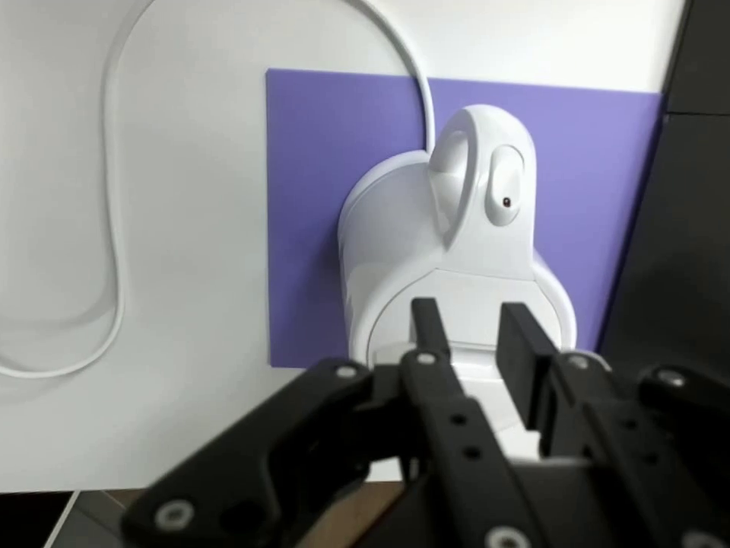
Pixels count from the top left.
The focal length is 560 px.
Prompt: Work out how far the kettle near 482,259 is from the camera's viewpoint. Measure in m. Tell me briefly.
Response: 0.272 meters, roughly.

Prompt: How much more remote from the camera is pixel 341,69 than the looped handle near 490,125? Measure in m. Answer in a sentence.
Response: Pixel 341,69 is farther by 0.124 meters.

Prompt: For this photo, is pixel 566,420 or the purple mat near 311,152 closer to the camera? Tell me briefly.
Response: Looks like pixel 566,420.

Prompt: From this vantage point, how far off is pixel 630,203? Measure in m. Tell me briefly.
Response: Roughly 0.453 meters from the viewpoint.

